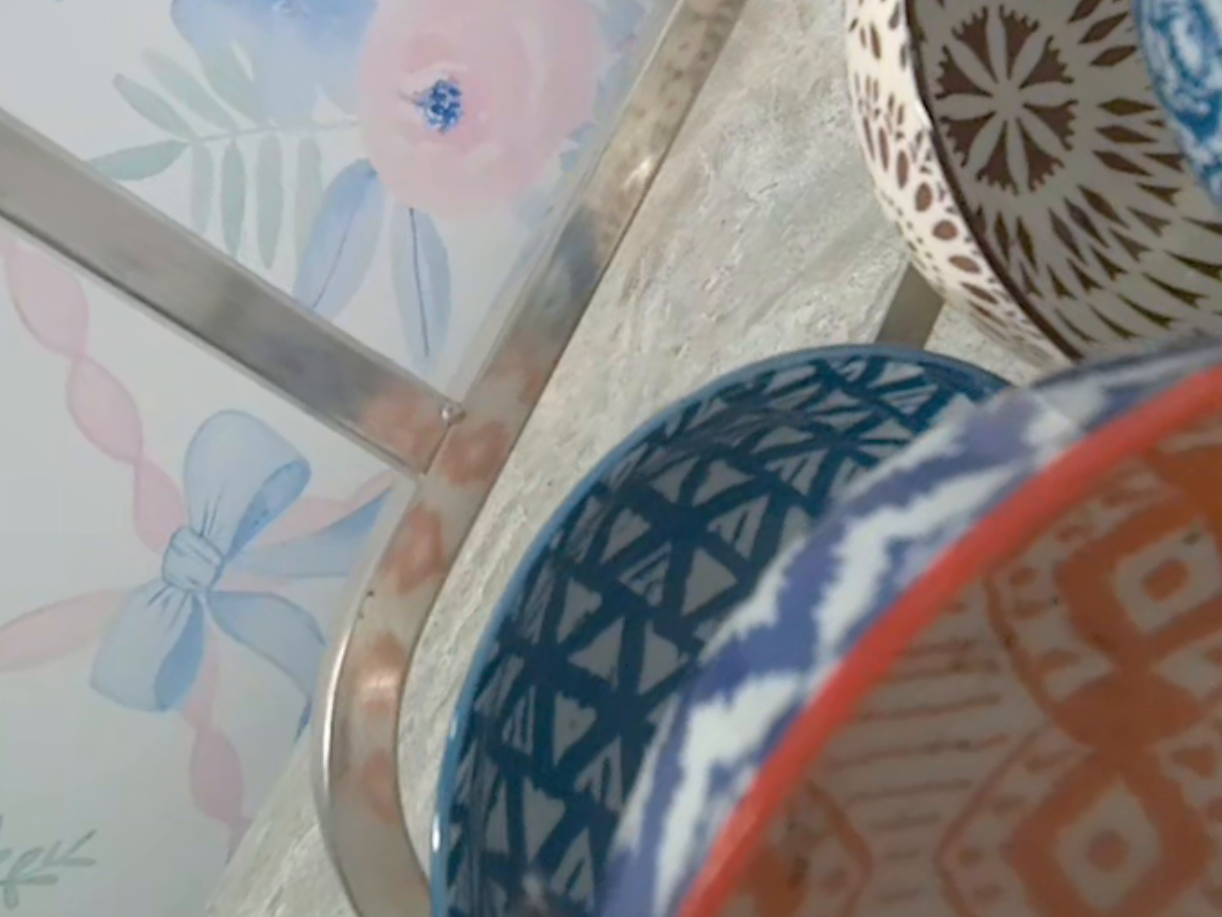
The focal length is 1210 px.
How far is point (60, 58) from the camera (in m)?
0.57
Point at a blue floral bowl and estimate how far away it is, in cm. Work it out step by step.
Location: (664, 539)
Edge pixels: (434, 891), (859, 346)
Size in the image = √((859 − 434)² + (891 − 346)²) = 691 px
Real size ≈ 8.3 cm
Depth = focal length × real size ÷ size in the image = 1210 × 8.3 ÷ 691 = 14.5 cm
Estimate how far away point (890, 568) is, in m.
0.07
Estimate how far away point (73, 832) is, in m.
0.58
